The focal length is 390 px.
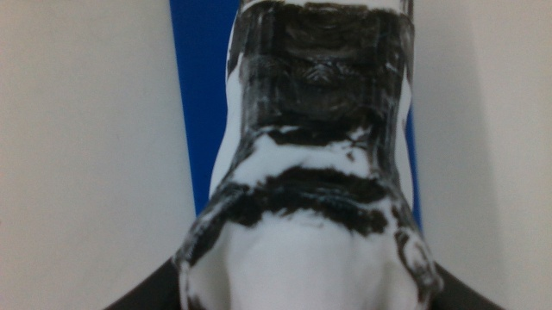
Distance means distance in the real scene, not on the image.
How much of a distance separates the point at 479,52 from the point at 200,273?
0.566 feet

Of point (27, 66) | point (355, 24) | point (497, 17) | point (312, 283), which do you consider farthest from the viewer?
point (497, 17)

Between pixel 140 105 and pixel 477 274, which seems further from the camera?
pixel 477 274

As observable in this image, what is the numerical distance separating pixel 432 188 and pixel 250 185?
0.430 feet

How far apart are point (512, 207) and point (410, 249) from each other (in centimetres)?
12.4

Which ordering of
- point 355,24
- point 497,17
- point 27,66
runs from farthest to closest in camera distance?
point 497,17 > point 27,66 > point 355,24

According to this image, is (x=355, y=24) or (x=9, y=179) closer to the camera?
(x=355, y=24)

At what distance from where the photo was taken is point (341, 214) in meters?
0.08

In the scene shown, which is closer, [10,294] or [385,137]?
[10,294]

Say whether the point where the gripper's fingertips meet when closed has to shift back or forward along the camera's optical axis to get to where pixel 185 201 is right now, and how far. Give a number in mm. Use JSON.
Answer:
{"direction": "forward", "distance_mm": 54}

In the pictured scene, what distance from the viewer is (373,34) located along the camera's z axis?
0.12 m

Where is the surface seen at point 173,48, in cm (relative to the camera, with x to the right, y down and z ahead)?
(-4.4, -4.6, 17.0)

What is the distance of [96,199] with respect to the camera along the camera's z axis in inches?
6.62

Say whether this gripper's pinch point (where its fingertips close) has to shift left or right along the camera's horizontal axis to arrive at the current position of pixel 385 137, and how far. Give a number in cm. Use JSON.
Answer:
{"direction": "right", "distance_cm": 5.0}

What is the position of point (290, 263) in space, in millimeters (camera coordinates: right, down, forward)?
(3, 22, 79)

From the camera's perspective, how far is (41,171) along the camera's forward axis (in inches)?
6.49

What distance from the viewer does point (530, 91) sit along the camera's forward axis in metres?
0.19

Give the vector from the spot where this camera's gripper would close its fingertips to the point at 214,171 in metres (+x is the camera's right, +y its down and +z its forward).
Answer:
(-0.034, -0.024, 0.052)

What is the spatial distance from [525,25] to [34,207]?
242 mm

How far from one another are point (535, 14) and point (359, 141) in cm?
15.9

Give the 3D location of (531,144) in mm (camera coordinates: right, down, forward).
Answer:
(127, -5, 195)

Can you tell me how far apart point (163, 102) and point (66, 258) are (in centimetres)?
7.8

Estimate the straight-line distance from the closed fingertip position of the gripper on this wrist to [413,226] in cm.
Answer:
9.3

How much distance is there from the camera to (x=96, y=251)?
0.17m

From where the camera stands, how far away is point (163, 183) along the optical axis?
17.1 centimetres

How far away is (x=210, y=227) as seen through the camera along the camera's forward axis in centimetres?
8.4

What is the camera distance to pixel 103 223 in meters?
0.17
